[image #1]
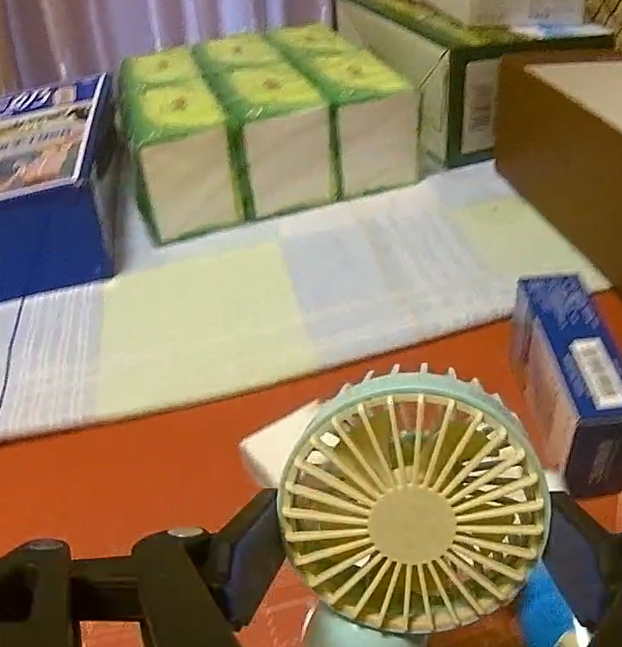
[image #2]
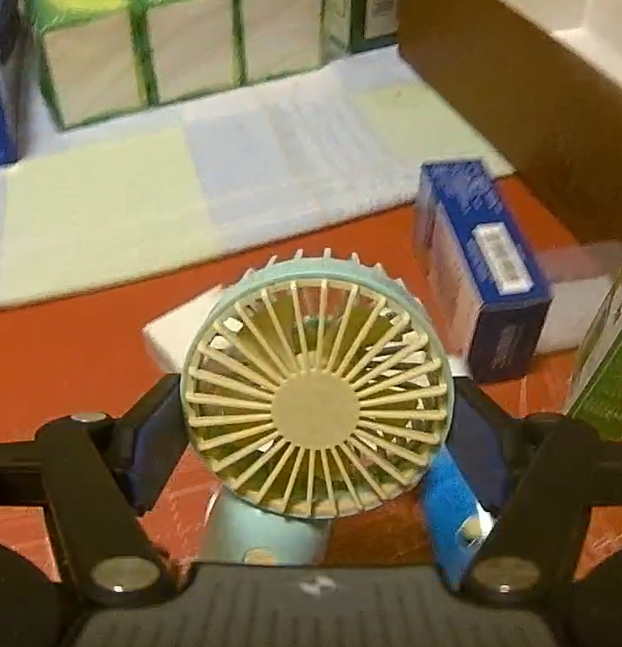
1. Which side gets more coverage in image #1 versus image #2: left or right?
left
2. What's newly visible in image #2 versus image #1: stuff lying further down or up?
down
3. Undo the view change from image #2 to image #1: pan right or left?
right
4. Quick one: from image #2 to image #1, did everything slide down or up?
down
